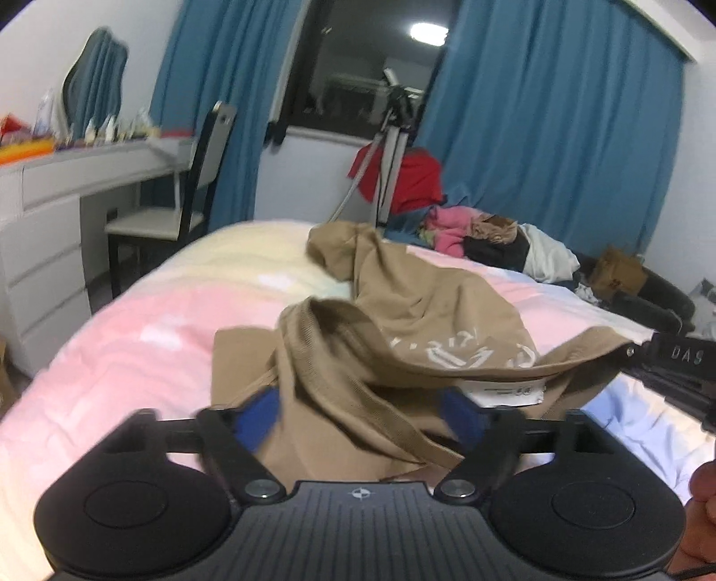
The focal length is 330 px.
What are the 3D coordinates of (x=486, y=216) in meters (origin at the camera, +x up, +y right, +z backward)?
(0.448, 0.583, -1.435)

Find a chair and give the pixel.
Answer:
[179, 210]

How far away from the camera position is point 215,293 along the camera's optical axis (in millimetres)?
372

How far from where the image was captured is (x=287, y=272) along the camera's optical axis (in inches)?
17.80

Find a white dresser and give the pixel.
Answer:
(54, 215)

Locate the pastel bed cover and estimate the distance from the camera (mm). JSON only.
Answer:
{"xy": [148, 331], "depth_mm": 288}

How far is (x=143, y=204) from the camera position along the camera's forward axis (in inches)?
60.44

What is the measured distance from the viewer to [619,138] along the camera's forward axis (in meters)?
1.275

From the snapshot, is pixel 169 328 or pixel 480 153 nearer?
pixel 169 328

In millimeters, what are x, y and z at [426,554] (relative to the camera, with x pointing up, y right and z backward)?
(-41, 11, -45)

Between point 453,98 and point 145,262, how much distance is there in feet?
5.945

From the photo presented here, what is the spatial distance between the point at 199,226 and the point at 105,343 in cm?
124.6

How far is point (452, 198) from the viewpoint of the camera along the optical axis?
1502mm

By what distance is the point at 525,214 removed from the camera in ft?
5.190

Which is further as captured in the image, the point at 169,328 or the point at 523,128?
the point at 523,128

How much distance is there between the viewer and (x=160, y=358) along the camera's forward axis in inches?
10.32

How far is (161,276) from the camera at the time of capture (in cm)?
40.1

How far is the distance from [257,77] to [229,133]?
1.170ft

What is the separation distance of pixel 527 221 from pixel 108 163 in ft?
6.383
